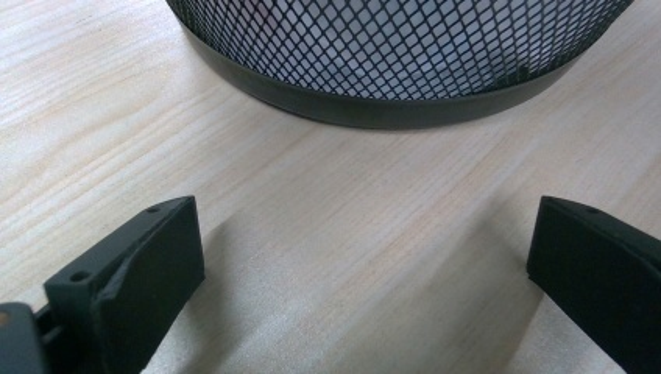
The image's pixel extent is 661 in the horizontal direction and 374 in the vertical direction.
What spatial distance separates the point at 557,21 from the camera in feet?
0.400

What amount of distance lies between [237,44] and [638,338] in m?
0.155

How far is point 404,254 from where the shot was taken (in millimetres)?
130

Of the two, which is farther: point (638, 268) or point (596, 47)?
point (596, 47)

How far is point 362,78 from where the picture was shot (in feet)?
0.461

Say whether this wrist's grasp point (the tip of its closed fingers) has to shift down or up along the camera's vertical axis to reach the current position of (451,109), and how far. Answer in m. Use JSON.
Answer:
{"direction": "up", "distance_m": 0.040}

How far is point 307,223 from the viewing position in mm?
135

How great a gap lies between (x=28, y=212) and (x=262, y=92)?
106 mm

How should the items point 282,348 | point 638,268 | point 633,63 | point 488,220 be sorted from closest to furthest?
point 638,268 → point 282,348 → point 488,220 → point 633,63

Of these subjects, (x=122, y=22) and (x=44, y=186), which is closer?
(x=44, y=186)

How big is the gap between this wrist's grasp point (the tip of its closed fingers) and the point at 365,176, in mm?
34

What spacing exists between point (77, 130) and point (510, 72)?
192 millimetres

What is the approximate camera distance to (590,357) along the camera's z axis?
11.5cm

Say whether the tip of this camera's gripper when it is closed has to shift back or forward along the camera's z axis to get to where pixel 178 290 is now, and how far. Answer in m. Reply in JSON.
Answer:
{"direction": "back", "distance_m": 0.031}

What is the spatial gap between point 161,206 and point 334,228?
6.8 cm

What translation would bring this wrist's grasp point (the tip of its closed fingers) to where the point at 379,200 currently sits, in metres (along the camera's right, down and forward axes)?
(0.011, -0.002, 0.027)

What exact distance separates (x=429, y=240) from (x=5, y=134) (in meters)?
0.190

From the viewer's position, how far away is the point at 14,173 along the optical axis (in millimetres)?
142

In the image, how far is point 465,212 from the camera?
13.9cm

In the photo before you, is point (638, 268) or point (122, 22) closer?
point (638, 268)

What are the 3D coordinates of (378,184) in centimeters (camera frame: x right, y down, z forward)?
(2.0, -0.1, 14.4)

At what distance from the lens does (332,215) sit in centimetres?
13.7

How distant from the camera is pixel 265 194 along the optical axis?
0.141 metres

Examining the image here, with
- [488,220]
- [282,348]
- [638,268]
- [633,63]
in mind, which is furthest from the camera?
[633,63]

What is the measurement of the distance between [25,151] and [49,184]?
0.074 ft

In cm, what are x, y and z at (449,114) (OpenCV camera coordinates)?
(5.1, -3.1, 14.4)

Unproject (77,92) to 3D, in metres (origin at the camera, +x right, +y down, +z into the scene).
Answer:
(-0.123, -0.046, 0.162)
